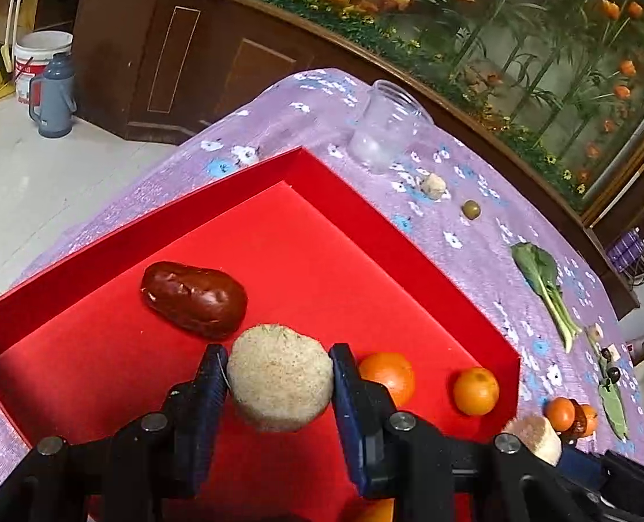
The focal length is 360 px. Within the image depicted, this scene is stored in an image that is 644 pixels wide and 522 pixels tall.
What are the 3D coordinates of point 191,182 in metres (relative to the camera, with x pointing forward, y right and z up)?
(0.222, -0.087, 0.053)

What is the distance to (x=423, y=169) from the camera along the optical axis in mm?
470

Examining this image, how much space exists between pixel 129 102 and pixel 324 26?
83.8cm

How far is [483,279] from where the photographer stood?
1.163 feet

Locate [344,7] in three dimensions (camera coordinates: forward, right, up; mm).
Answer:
(1043, 112, 911)

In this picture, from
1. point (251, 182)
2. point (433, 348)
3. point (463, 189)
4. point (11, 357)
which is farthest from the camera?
point (463, 189)

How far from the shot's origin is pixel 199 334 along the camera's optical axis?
15.0 centimetres

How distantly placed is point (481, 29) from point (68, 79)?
1.600m

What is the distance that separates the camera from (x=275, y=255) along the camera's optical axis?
0.211 metres

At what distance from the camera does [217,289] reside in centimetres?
14.2

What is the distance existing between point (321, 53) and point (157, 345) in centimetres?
126.2

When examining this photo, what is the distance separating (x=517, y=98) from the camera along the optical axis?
1.162 meters

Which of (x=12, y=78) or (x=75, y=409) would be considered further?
(x=12, y=78)

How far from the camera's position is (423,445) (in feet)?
0.228

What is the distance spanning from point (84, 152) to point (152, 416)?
4.922 feet

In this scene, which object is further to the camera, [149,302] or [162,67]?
[162,67]

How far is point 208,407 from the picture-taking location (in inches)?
3.33

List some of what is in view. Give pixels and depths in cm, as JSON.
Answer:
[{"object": "round beige cut chunk", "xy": [280, 392], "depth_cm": 10.0}, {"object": "red tray", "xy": [222, 196], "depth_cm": 19.2}, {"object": "dark red date", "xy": [193, 299], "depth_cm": 13.7}]
